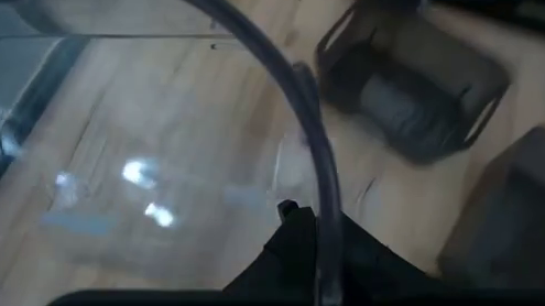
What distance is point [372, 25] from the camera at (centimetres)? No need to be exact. 50cm
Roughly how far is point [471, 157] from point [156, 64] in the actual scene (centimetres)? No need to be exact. 42cm
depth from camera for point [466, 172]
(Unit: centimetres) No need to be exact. 43cm
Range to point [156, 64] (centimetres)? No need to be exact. 47cm
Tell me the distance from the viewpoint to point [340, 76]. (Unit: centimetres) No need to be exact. 47cm
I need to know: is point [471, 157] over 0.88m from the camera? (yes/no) no
